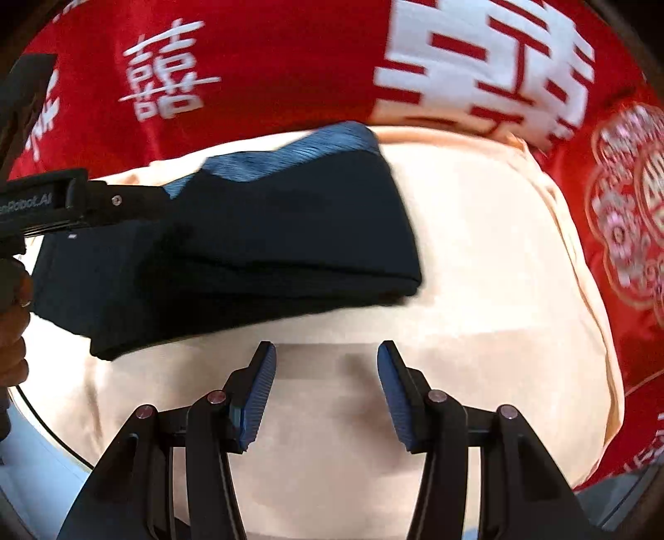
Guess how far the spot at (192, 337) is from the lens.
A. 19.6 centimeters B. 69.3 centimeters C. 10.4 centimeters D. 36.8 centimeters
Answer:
A
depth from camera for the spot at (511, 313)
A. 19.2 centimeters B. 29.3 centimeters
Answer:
A
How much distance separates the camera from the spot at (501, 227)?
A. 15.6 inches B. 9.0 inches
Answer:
B
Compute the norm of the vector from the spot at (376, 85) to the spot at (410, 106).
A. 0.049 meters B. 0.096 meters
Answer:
A
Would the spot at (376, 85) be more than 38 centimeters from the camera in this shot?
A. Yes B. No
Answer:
B
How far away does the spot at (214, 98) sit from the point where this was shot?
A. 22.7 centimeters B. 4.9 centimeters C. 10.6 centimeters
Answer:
A
